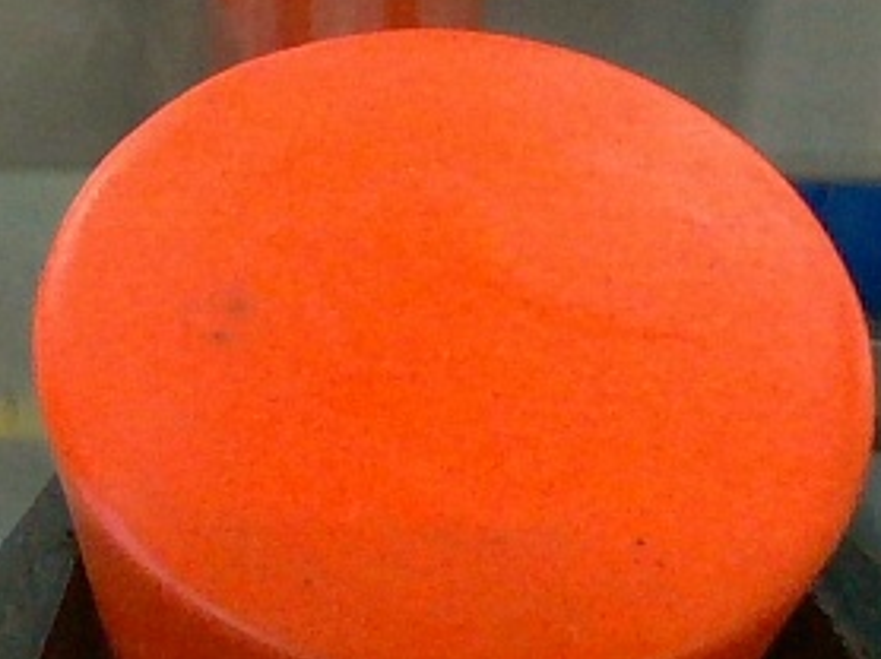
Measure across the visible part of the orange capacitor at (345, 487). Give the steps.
Real span ~ 4.1 cm
Edges: (64, 487), (863, 487)
Span in the image = 863 - 64 = 799 px
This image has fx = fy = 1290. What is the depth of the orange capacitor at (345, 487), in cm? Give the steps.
Depth = focal length * real span / span in the image = 1290 * 4.1 / 799 = 6.6 cm
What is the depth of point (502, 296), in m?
0.071
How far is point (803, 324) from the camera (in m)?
0.068
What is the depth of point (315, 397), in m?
0.067
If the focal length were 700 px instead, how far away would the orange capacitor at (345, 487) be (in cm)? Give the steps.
Depth = focal length * real span / span in the image = 700 * 4.1 / 799 = 3.6 cm
